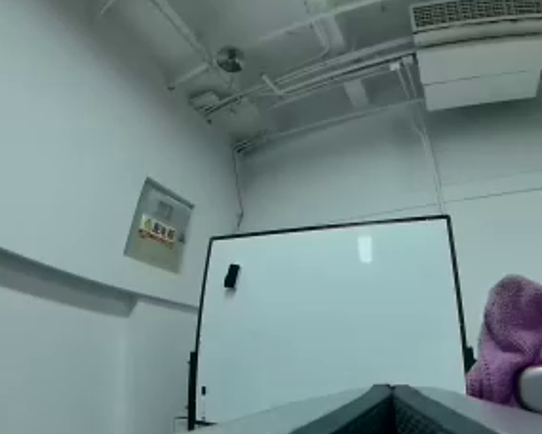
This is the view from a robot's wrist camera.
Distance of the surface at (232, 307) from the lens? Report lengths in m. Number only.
1.35
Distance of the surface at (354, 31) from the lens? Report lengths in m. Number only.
2.00
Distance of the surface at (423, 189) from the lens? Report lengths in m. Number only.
1.85
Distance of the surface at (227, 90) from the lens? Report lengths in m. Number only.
2.40
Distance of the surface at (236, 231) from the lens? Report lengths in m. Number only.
2.71
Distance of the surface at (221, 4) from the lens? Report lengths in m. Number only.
1.94
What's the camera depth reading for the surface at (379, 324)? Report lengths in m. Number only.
1.02
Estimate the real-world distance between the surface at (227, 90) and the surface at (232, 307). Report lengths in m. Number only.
1.79
